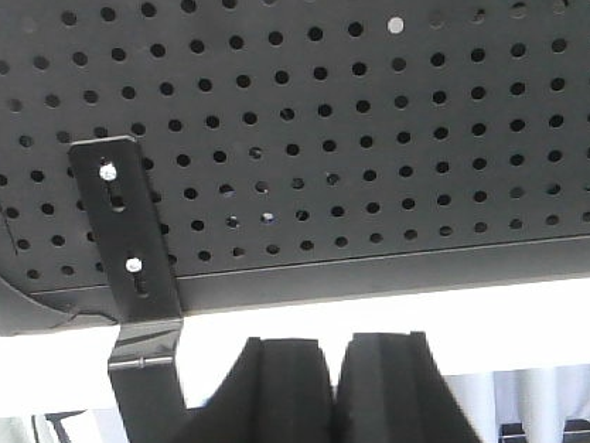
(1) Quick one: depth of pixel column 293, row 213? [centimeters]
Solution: about 31.5 centimeters
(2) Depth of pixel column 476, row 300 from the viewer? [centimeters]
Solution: about 32.7 centimeters
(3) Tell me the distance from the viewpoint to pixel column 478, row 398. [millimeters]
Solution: about 1216 millimeters
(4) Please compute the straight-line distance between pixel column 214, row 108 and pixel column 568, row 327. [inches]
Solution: about 7.3 inches
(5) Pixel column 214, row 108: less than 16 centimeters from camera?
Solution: no
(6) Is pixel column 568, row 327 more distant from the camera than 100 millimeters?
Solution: yes
